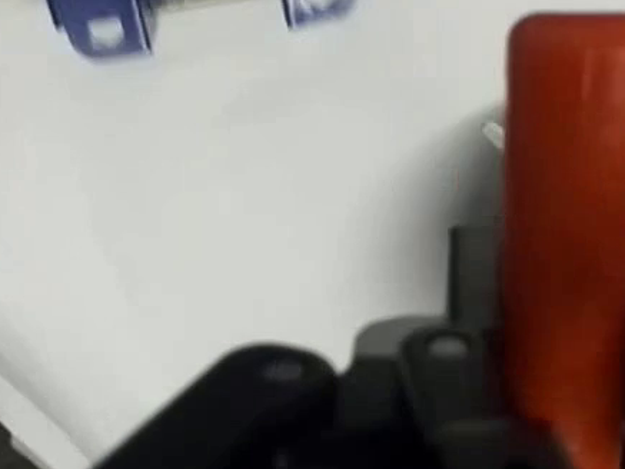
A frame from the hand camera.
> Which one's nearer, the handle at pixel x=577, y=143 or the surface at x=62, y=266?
The handle at pixel x=577, y=143.
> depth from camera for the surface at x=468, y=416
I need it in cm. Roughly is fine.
11 cm.
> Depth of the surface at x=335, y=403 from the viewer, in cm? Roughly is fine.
12 cm.
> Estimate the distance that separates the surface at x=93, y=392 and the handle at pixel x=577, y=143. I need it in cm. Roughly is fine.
37 cm.
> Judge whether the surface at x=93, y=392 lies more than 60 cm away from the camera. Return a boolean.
False
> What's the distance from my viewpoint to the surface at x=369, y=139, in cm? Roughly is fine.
41 cm.
